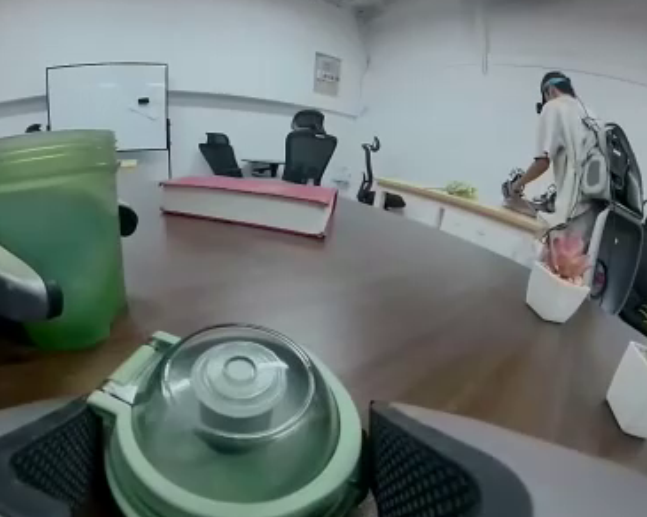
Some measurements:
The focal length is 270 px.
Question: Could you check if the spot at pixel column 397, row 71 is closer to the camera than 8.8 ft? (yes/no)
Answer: No.

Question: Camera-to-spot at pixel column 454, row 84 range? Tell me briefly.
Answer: It's 9.6 ft away.

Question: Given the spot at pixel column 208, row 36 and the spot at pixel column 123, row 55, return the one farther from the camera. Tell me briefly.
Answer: I think the spot at pixel column 208, row 36.

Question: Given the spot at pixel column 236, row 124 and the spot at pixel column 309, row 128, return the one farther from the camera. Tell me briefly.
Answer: The spot at pixel column 236, row 124 sits farther back.

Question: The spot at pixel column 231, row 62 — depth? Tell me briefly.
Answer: It's roughly 8.7 ft from the lens.

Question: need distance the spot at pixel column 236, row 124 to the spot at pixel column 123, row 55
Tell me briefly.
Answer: Best guess: 5.1 ft.

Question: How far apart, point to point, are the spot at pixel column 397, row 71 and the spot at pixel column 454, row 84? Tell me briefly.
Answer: roughly 2.9 ft

